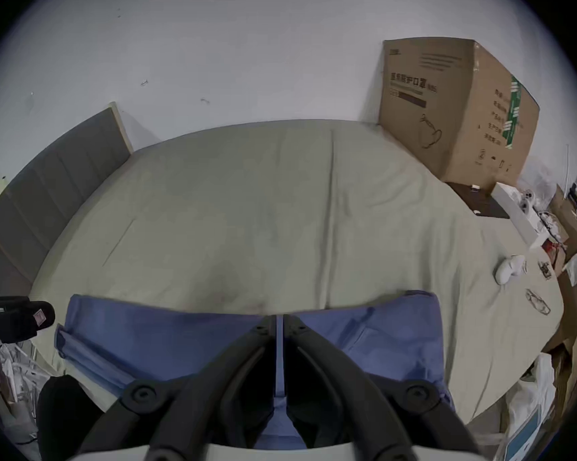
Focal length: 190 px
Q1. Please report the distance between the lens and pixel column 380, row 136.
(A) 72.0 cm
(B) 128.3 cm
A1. A

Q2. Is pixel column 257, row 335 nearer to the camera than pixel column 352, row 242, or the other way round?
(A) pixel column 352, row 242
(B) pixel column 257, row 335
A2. B

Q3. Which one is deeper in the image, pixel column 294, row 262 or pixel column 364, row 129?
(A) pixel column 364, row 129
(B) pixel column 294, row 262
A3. A

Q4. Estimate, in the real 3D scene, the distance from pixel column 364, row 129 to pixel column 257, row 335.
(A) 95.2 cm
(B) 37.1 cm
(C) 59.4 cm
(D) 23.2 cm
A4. A

